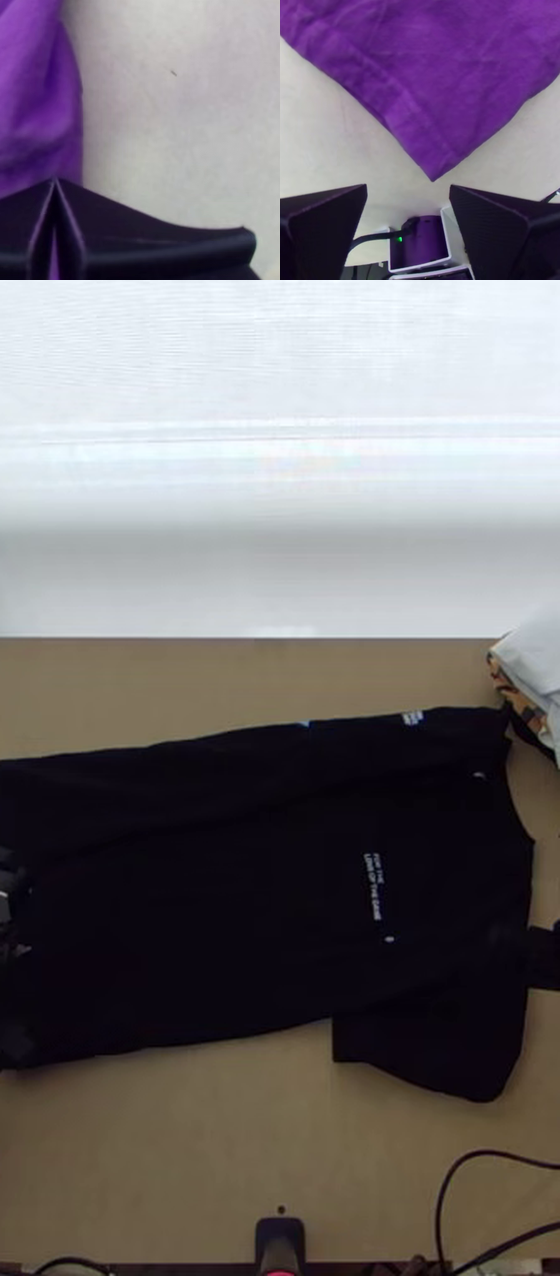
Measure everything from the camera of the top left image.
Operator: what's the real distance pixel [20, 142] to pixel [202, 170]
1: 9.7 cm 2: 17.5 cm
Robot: 1
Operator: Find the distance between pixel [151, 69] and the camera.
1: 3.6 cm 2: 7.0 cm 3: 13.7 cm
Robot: 3
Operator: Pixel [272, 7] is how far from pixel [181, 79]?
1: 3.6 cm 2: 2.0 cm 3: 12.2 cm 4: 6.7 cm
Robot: 4
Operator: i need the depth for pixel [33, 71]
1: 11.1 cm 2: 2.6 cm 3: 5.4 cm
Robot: 1
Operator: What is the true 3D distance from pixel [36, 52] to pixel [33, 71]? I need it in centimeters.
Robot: 0.8 cm
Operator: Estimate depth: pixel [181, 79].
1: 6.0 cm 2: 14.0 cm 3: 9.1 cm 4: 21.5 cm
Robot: 2
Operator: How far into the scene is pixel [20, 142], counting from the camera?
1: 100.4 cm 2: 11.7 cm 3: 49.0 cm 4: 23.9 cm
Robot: 2
